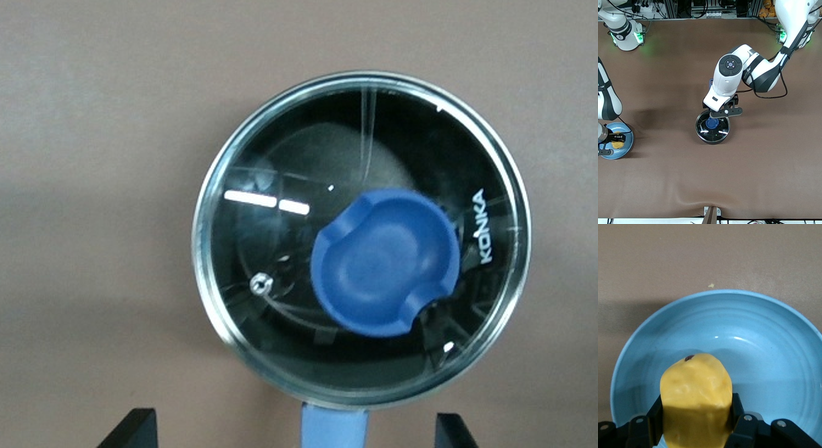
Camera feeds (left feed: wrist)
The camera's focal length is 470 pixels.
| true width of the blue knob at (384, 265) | 0.060 meters |
